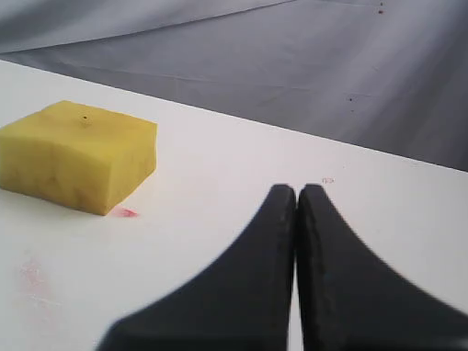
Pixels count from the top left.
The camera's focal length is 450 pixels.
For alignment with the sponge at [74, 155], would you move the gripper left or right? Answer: left
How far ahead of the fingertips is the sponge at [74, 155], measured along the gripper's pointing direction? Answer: 9.8 inches
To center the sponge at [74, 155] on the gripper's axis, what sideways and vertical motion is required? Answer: 7.1 inches left; 3.7 inches down
